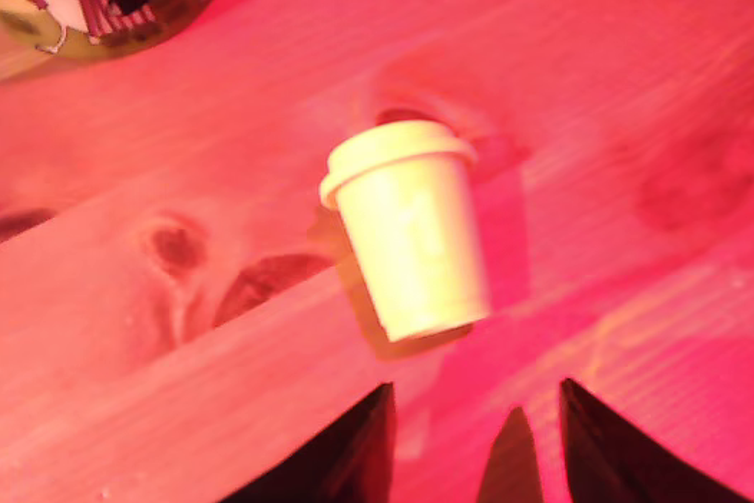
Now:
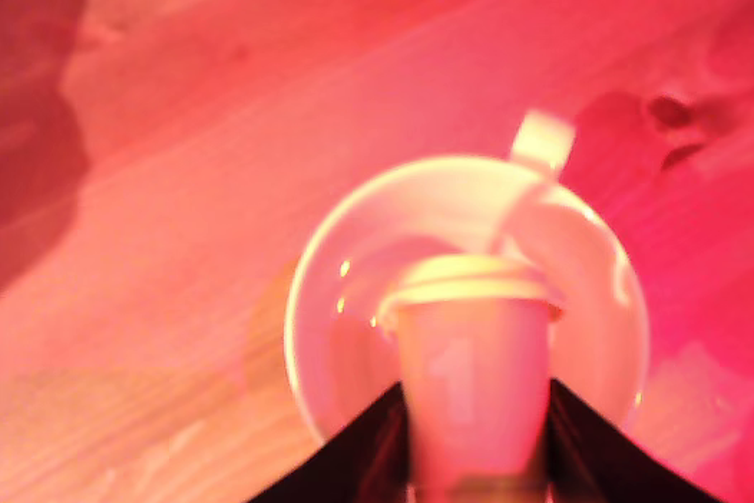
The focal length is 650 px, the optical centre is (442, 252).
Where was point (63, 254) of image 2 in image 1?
out of view
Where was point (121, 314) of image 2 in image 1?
out of view
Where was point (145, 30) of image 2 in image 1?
out of view
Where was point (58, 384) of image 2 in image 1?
out of view
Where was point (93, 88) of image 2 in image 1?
out of view
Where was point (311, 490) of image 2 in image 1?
on the gripper
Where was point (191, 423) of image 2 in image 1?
out of view
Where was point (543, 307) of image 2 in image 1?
moved
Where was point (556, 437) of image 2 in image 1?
on the gripper
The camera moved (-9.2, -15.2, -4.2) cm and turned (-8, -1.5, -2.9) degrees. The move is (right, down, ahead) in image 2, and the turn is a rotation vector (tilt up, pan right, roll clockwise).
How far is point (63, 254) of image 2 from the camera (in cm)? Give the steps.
In image 1: out of view, so can't triangulate
Estimated depth ≈ 22.3 cm
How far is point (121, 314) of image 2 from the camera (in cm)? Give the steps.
In image 1: out of view, so can't triangulate
Estimated depth ≈ 22.0 cm
